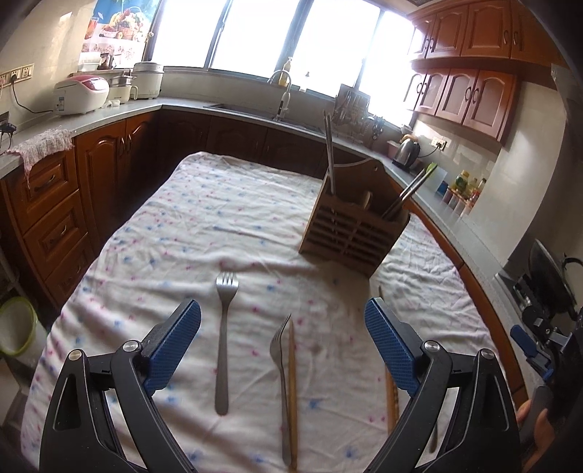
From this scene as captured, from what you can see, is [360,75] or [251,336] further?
[360,75]

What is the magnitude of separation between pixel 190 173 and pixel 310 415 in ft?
1.765

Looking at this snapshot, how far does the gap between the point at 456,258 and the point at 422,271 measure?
28.0 cm

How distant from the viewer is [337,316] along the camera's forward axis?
0.962 ft

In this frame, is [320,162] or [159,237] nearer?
[159,237]

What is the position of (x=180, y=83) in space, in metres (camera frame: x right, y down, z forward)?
(-0.861, -1.341, 1.456)

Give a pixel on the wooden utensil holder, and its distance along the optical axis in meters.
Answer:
(352, 233), 0.342 meters

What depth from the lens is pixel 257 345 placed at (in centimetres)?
22.8

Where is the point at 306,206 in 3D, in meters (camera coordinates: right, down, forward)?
(0.062, -0.075, 0.520)

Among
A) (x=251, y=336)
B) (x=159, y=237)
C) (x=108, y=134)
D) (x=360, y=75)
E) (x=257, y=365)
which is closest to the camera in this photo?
(x=257, y=365)

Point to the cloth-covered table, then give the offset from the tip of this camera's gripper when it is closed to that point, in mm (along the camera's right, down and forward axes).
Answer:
(204, 204), offset (-146, -101, 284)

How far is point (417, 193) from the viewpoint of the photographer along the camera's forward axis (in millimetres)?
870

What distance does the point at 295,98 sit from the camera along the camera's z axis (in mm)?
1535

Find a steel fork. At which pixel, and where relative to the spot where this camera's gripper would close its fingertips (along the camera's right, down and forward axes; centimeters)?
[223,338], offset (-6.2, 7.4, 9.2)

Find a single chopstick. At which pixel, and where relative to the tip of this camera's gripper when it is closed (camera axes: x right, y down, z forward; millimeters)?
[292, 393], offset (13, 124, 60)

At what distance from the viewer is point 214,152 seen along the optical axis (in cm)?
127.4

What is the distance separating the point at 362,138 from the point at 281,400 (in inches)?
69.61

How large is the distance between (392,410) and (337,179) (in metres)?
0.351

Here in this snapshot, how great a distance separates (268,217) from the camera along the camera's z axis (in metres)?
0.439

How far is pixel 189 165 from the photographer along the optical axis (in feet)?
1.743

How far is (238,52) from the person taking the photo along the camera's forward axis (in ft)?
4.719
